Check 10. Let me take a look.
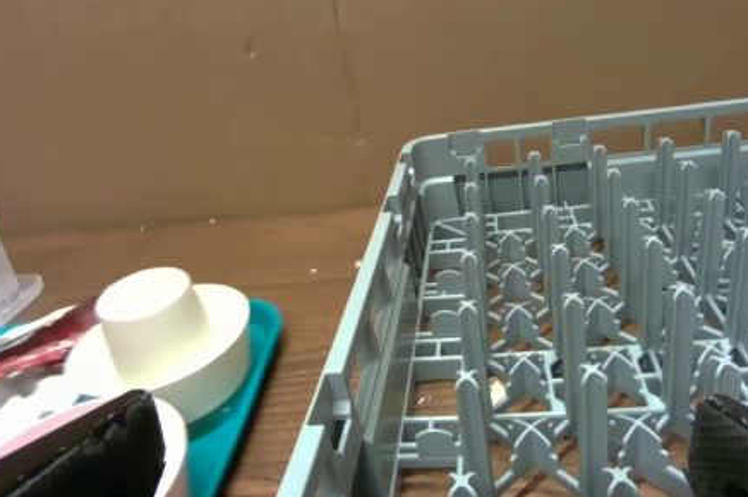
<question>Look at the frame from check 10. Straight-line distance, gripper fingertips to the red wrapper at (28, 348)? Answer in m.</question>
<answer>~0.422 meters</answer>
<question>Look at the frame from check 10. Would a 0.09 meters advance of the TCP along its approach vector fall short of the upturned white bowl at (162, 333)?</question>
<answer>yes</answer>
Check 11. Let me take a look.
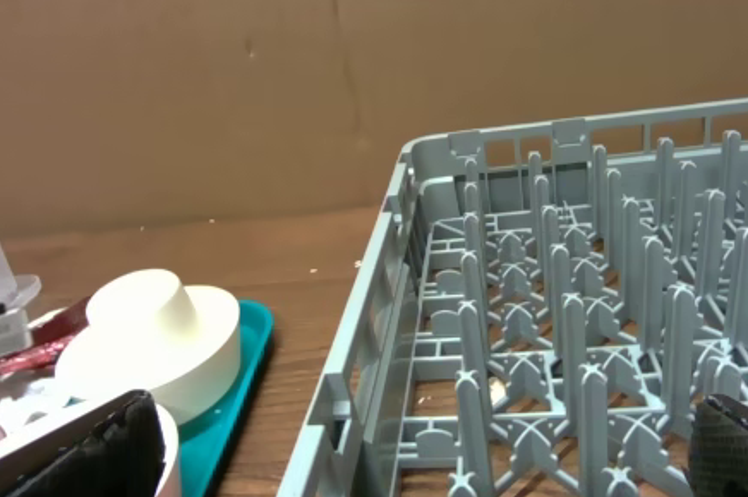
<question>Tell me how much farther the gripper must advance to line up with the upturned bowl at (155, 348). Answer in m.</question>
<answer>~0.203 meters</answer>
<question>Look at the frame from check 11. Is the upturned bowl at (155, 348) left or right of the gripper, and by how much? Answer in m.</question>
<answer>left 0.166 meters</answer>
